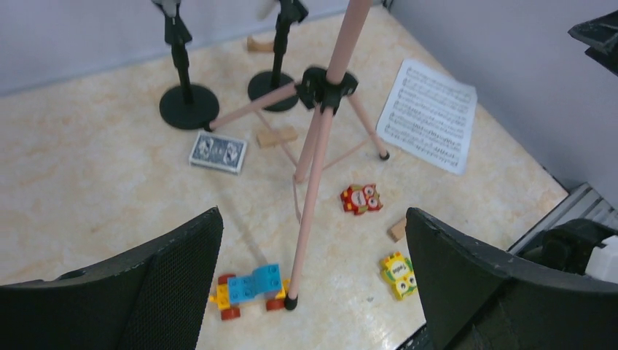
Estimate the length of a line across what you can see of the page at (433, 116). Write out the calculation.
Real span ≈ 21.1 cm
Edges: (389, 96), (470, 133)
Apparent span = √((470 - 389)² + (133 - 96)²) = 89 px
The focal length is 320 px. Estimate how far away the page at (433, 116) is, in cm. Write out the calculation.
Distance from the camera = focal length × real span / apparent span = 320 × 21.1 / 89 = 75.9 cm
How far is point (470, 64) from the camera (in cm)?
84.1
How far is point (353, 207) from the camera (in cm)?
56.5
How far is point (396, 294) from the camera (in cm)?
51.6
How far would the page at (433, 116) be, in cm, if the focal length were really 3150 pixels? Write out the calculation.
Distance from the camera = focal length × real span / apparent span = 3150 × 21.1 / 89 = 746.8 cm
